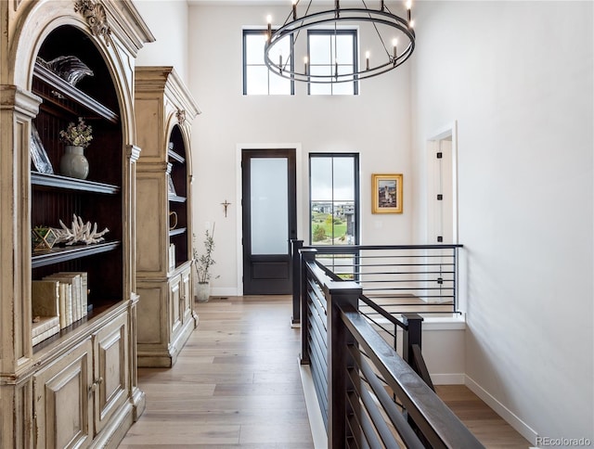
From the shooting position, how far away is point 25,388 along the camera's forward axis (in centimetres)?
136

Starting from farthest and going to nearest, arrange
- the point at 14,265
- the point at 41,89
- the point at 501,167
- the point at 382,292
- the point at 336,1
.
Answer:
the point at 382,292 → the point at 501,167 → the point at 336,1 → the point at 41,89 → the point at 14,265

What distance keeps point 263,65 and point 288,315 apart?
3.99m

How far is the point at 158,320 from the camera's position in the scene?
10.5ft

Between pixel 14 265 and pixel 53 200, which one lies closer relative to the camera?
pixel 14 265

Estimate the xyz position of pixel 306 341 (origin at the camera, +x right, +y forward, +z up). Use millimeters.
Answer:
(81, 3076, -977)

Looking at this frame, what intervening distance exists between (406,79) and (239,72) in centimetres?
266

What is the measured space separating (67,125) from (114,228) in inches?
27.5

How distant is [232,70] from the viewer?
5859 millimetres

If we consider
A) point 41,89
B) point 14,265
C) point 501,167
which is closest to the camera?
point 14,265

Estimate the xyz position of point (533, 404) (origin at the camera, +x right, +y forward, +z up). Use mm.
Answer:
(1880, 2941, -1437)

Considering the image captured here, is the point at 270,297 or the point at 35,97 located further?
the point at 270,297

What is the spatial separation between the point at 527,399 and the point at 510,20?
3.24 m

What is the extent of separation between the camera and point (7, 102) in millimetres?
1256

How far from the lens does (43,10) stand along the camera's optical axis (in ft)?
4.69

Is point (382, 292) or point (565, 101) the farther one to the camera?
point (382, 292)

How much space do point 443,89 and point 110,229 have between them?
13.8 feet

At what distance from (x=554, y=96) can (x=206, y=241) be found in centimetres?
474

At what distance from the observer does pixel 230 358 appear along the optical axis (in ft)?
10.9

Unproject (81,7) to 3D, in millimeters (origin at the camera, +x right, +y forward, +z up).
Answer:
(-1005, 1721, 1009)

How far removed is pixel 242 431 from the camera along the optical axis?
224cm

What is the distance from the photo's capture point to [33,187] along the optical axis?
1.86 metres

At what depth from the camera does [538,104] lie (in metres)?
2.92
